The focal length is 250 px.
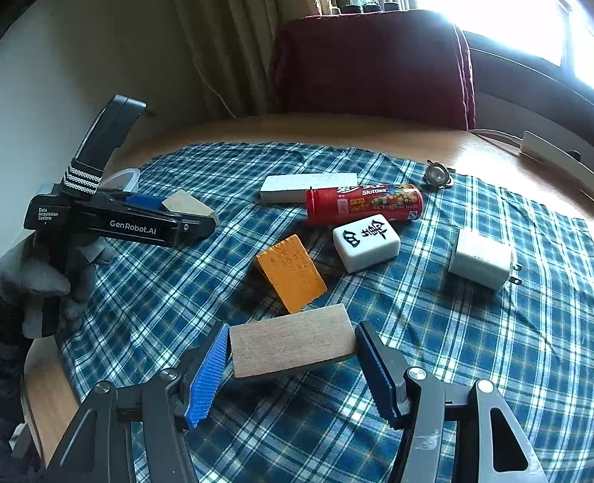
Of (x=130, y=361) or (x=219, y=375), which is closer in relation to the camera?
(x=219, y=375)

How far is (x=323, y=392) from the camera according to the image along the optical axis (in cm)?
11.1

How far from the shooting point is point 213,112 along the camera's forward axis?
2.502 ft

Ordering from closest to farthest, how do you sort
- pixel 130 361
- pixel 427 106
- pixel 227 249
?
1. pixel 130 361
2. pixel 227 249
3. pixel 427 106

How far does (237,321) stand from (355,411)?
91 mm

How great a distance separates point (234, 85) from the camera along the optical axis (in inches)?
26.78

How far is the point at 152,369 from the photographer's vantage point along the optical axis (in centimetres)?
13.0

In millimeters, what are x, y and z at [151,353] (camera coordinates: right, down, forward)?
(-103, 77, 139)

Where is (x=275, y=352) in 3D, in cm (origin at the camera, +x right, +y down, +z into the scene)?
(-1.0, 5.0, 10.3)

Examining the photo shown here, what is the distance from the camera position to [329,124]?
389mm

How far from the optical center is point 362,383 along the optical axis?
0.110 m

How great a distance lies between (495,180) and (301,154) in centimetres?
24.7

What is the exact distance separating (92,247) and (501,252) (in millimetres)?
308

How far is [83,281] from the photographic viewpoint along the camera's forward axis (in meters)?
0.150

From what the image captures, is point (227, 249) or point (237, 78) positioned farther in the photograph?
point (237, 78)

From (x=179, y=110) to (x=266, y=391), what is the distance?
35.79 inches

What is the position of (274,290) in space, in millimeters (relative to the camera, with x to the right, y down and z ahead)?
(-14, 30, 152)

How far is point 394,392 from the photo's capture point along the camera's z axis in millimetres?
63

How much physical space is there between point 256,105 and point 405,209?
69.2 centimetres

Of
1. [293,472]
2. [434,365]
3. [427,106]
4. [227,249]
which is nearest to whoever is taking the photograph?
[293,472]

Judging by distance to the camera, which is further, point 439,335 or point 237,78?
point 237,78

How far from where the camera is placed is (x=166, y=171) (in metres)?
0.370

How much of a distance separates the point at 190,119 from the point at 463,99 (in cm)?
84.0
